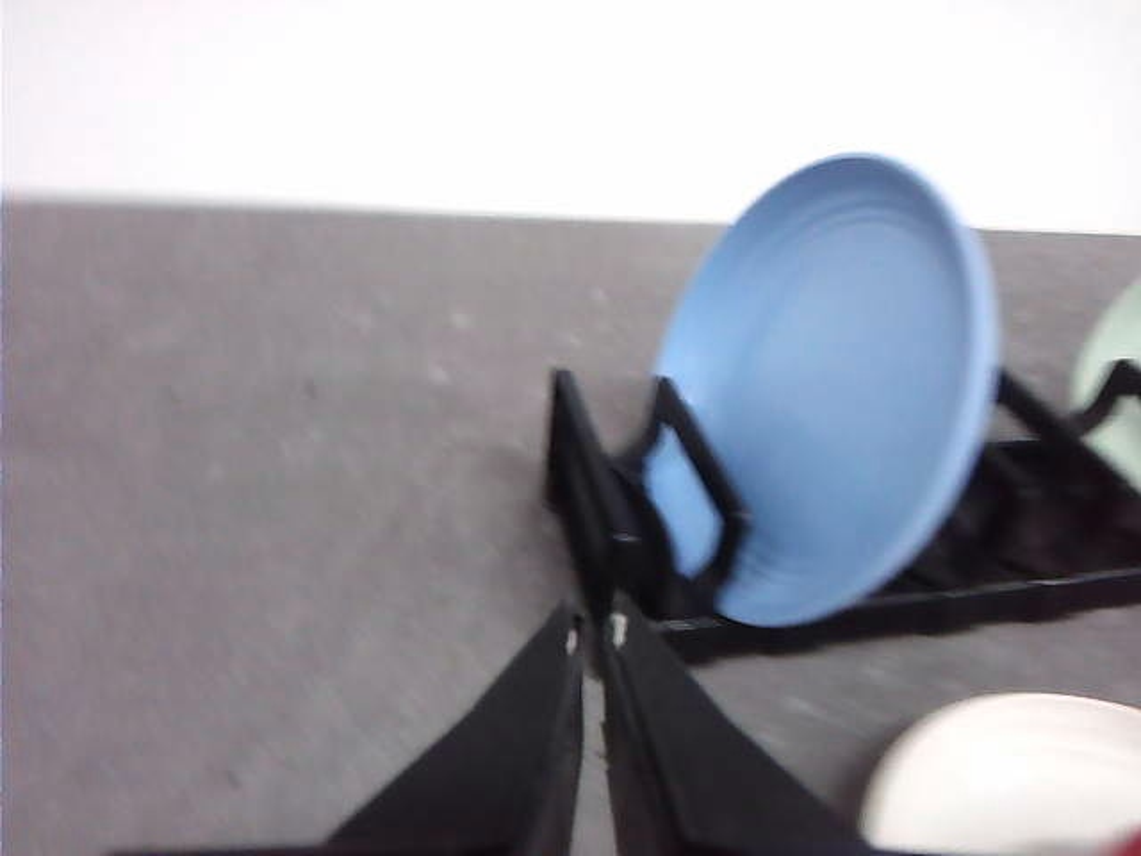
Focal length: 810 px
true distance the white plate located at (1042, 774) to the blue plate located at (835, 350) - 18cm
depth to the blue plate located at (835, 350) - 36cm
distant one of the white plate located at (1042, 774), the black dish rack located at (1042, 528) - the black dish rack
